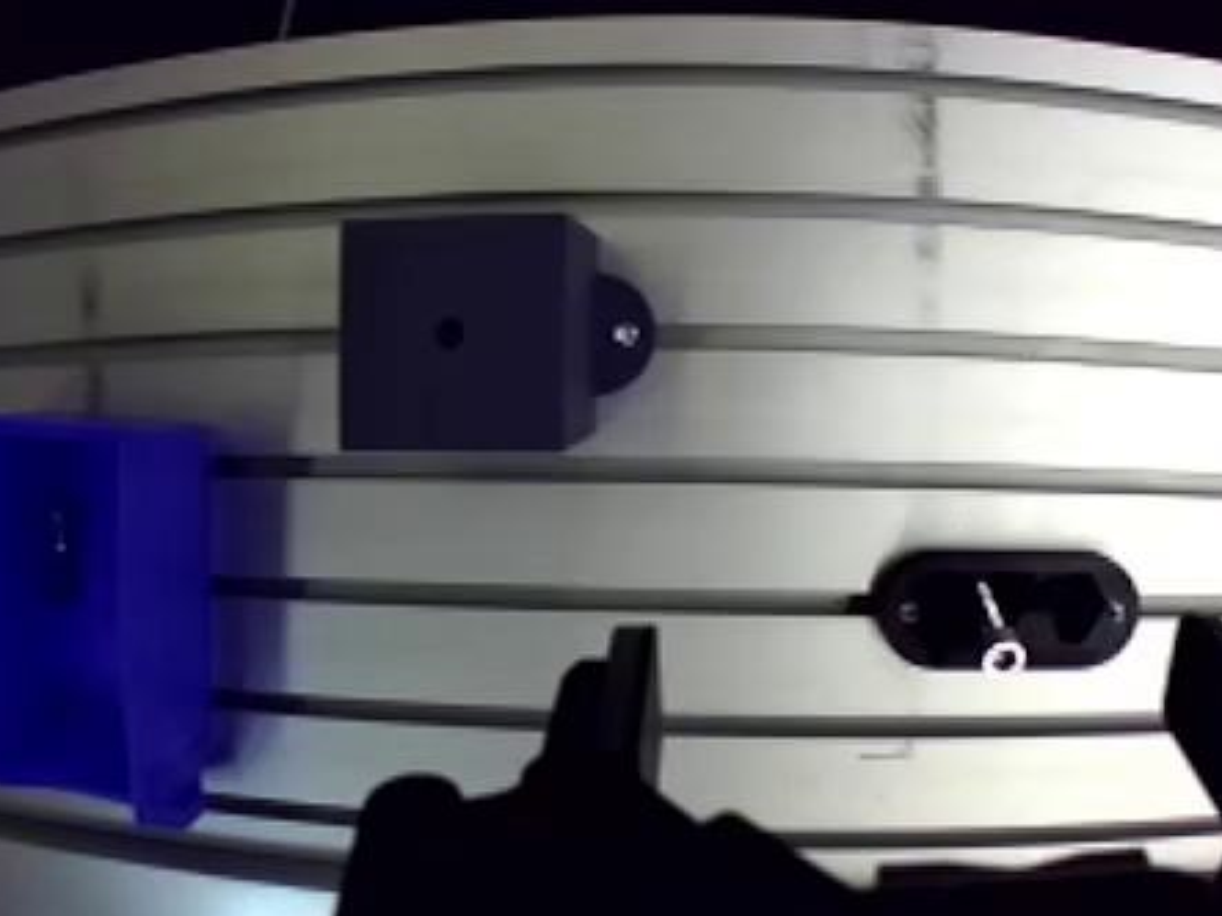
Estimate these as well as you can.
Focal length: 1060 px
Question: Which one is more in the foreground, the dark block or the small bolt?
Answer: The dark block.

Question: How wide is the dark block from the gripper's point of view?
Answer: About 0.073 m.

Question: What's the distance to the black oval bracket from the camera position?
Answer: Around 0.377 m.

